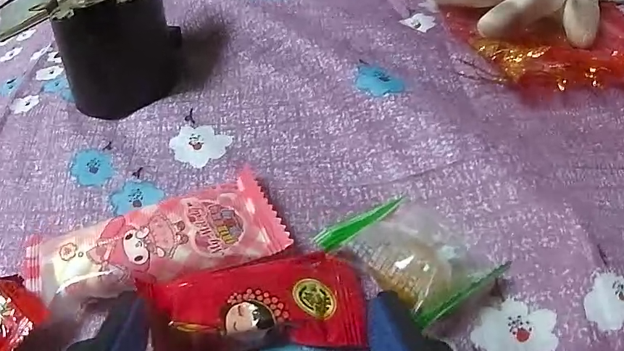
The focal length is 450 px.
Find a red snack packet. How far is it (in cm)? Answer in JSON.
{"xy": [299, 297], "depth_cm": 11.8}
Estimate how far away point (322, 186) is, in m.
0.16
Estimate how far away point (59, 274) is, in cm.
13.9
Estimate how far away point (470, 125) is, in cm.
15.4
